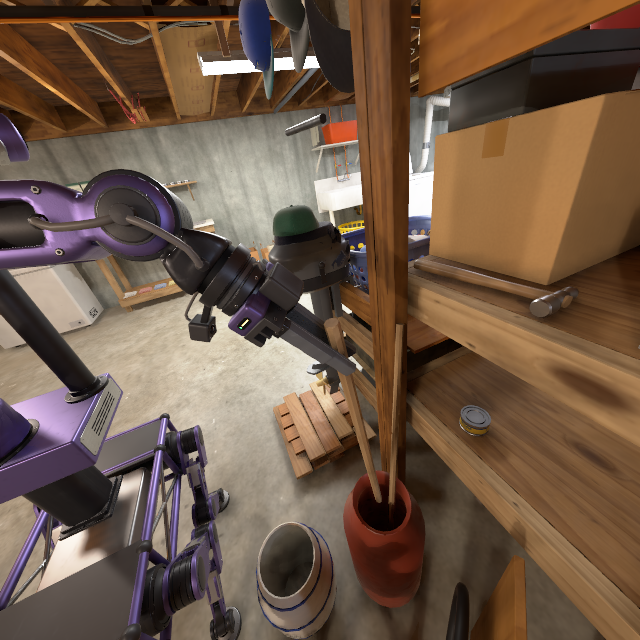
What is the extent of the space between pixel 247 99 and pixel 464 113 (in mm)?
3459

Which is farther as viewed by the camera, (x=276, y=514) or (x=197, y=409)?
(x=197, y=409)

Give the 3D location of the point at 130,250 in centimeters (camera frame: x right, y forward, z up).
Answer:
(-14.7, 19.7, 5.4)

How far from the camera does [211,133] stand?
11.159ft

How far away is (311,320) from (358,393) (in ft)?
4.590

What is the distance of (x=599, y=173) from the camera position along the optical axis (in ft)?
1.314

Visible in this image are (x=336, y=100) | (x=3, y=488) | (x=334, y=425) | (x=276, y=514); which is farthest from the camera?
(x=336, y=100)

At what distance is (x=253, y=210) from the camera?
398.2 centimetres

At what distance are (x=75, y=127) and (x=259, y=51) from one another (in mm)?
3461

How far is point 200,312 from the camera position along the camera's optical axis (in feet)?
10.085

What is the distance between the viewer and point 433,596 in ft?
2.681

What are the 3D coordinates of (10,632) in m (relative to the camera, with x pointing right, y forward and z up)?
(-0.633, 0.520, -0.639)

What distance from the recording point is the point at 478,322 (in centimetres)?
45.3

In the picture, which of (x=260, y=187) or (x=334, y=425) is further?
(x=260, y=187)

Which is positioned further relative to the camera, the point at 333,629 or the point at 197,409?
the point at 197,409

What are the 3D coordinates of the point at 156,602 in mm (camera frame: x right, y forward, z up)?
(-364, 566, -629)

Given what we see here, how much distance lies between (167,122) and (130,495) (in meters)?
4.053

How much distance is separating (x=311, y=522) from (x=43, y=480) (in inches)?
35.57

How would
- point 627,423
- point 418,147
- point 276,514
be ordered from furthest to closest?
1. point 418,147
2. point 276,514
3. point 627,423

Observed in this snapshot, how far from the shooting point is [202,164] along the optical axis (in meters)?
3.499

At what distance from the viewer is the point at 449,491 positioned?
1.059 metres

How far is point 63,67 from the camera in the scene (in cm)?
209.3

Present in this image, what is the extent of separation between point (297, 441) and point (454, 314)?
107.5cm
